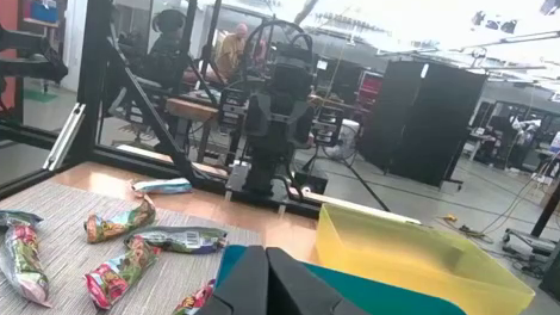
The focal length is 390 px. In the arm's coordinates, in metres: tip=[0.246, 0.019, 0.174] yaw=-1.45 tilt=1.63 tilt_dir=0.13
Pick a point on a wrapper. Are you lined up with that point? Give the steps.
Wrapper: at (114, 277)
Where the gripper would land, going straight down: below the image
Error right in the image ≈ -0.091 m
Error up in the image ≈ 0.255 m
Image right, in the arm's axes = (cos(yaw), sin(yaw)) = (cos(-1.45), sin(-1.45)) = (0.121, -0.993)
Image up, in the arm's axes = (-sin(yaw), cos(yaw)) = (0.993, 0.121)
Move = error right * image right + error up * image up = -0.091 * (0.121, -0.993) + 0.255 * (0.993, 0.121) = (0.242, 0.121) m
Target = tip + move = (0.246, 0.019) + (0.242, 0.121) = (0.488, 0.140) m
Length of the move = sqrt(0.242^2 + 0.121^2) = 0.271 m
Lined up (within 0.02 m)? 0.271 >= 0.02, so no
